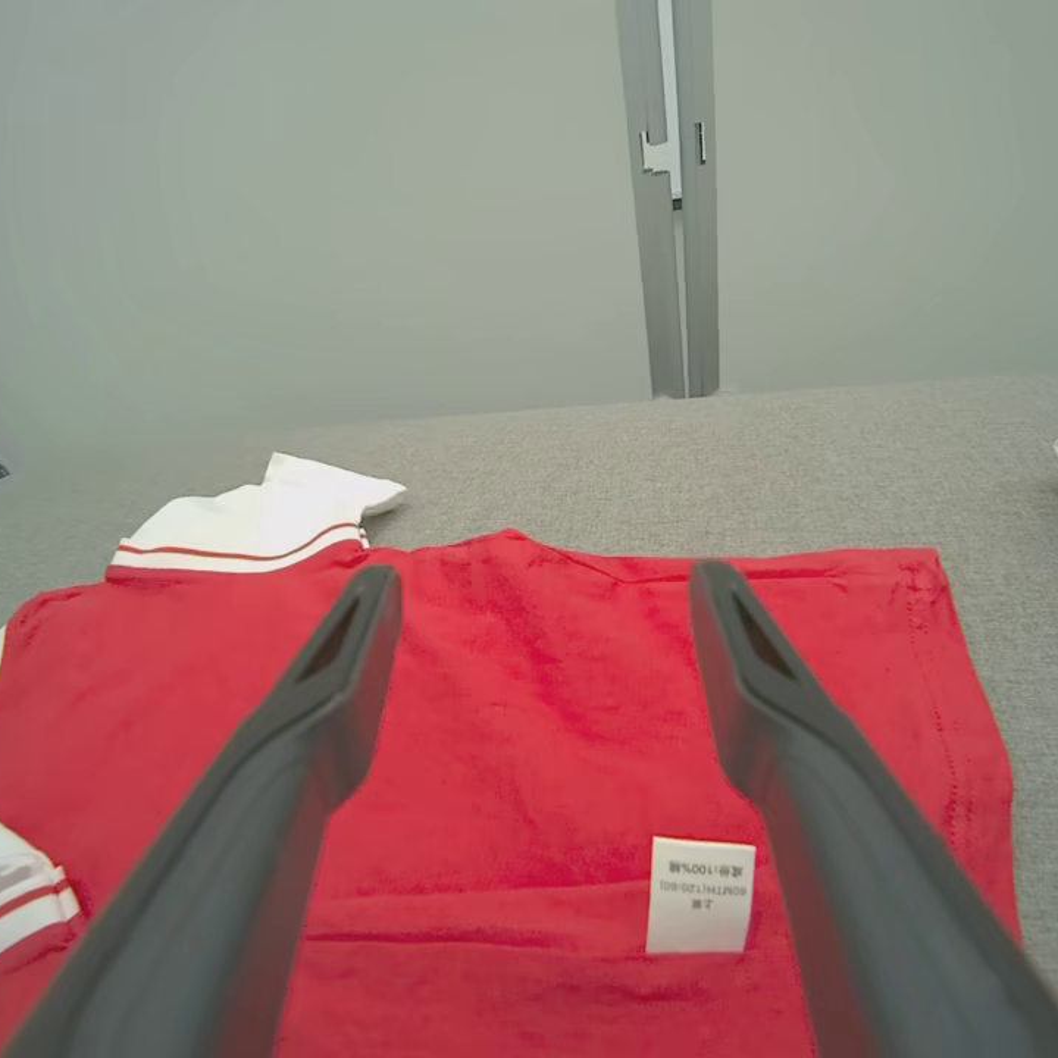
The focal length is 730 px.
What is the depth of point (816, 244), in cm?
68.7
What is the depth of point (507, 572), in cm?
30.2
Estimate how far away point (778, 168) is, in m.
0.659
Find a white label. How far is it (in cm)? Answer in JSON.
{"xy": [700, 894], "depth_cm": 18.5}
